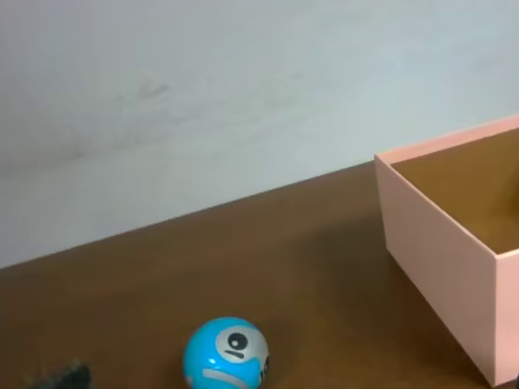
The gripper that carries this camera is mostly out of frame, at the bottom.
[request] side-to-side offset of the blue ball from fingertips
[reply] 0.055 metres left
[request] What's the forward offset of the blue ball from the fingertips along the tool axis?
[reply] 0.150 metres
